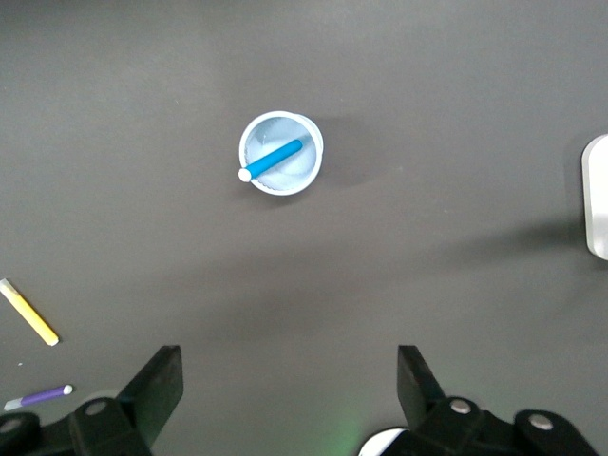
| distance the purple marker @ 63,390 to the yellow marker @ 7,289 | 20 cm |
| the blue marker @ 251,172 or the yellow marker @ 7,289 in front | the blue marker |
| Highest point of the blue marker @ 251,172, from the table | 12 cm |
